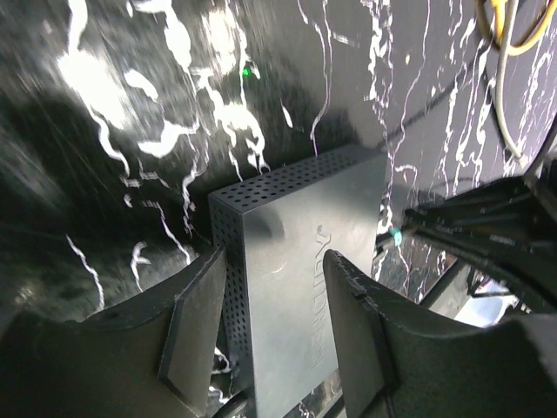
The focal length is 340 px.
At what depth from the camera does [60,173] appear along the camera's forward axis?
0.347ft

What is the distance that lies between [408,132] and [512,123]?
0.797 feet

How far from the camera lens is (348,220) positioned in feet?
0.595

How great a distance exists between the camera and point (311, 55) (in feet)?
0.513

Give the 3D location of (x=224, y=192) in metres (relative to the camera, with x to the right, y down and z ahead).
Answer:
(-0.023, -0.009, 0.144)

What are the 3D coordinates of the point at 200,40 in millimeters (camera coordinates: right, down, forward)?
(-28, -61, 120)

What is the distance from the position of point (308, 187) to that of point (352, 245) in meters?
0.062

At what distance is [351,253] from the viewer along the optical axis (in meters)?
0.197

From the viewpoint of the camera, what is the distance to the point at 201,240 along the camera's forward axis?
153mm

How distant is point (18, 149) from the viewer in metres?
0.097

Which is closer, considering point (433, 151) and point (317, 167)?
point (317, 167)

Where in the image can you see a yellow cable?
[499, 21]

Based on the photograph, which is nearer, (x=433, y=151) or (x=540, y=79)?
(x=433, y=151)

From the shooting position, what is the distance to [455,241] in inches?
8.75

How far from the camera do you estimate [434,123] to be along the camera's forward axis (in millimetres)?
265

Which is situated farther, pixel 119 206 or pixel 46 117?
pixel 119 206

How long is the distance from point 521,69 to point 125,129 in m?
0.407
